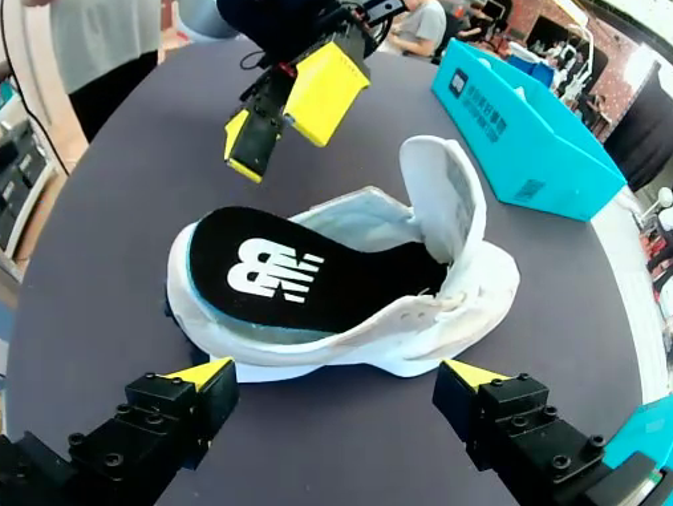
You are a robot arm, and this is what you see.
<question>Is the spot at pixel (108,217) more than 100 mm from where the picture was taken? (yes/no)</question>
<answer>yes</answer>
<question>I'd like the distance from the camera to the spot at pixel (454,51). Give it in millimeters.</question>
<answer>427 mm</answer>
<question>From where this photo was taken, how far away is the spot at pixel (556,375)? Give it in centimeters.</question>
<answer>23.2 cm</answer>
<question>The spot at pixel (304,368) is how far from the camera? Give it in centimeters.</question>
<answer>19.0 cm</answer>
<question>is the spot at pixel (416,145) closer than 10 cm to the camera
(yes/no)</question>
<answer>no</answer>
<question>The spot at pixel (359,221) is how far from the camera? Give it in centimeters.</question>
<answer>17.0 cm</answer>
